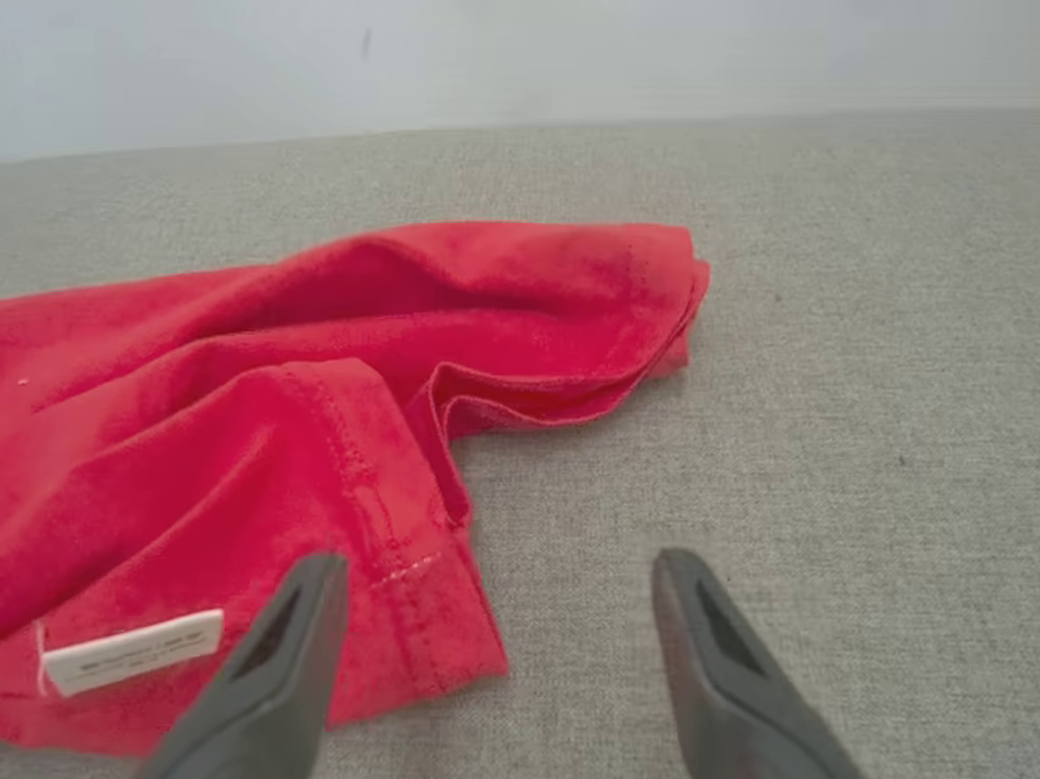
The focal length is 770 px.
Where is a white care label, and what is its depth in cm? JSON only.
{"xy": [90, 663], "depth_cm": 12.7}
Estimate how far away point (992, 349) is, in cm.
21.9
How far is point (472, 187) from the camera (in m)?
0.298
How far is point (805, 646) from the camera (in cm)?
16.4
